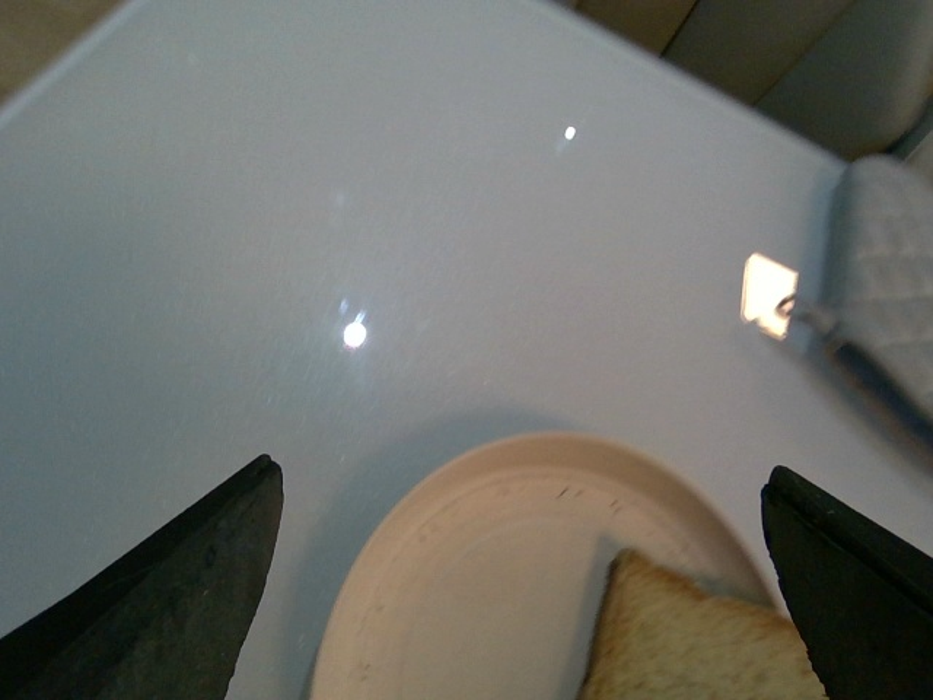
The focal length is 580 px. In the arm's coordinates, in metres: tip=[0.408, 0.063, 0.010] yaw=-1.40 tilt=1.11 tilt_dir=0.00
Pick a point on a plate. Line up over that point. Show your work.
Plate: at (467, 570)
Spot straight below the gripper: (356, 610)
Offset right in the image: about 0.050 m
Offset up in the image: about 0.022 m
Image right, in the arm's axes = (cos(yaw), sin(yaw)) = (cos(-1.40), sin(-1.40)) = (0.170, -0.985)
Image up, in the arm's axes = (-sin(yaw), cos(yaw)) = (0.985, 0.170)
Move = offset right * image right + offset up * image up = 0.050 * (0.170, -0.985) + 0.022 * (0.985, 0.170) = (0.030, -0.046) m
New position = tip + move = (0.408, 0.063) + (0.030, -0.046) = (0.438, 0.017) m
Length of the move = sqrt(0.030^2 + (-0.046)^2) = 0.055 m
Lined up to begin with (within 0.02 m)? 0.055 >= 0.02, so no
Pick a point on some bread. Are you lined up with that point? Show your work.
Bread: at (700, 642)
Spot straight below the gripper: (356, 610)
Offset right in the image: about 0.147 m
Offset up in the image: about -0.007 m
Image right, in the arm's axes = (cos(yaw), sin(yaw)) = (cos(-1.40), sin(-1.40)) = (0.170, -0.985)
Image up, in the arm's axes = (-sin(yaw), cos(yaw)) = (0.985, 0.170)
Move = offset right * image right + offset up * image up = 0.147 * (0.170, -0.985) + (-0.007) * (0.985, 0.170) = (0.018, -0.146) m
New position = tip + move = (0.408, 0.063) + (0.018, -0.146) = (0.426, -0.083) m
Length of the move = sqrt(0.018^2 + (-0.146)^2) = 0.147 m
Lined up (within 0.02 m)? 0.147 >= 0.02, so no
